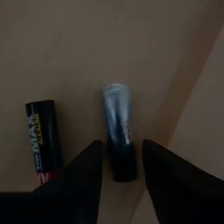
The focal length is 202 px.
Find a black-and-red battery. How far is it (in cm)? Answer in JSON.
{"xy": [42, 140], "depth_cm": 9.7}
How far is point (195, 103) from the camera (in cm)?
11.9
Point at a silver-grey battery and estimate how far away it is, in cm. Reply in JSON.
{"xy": [117, 127], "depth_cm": 10.3}
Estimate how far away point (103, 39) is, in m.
0.113
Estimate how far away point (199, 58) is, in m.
0.119
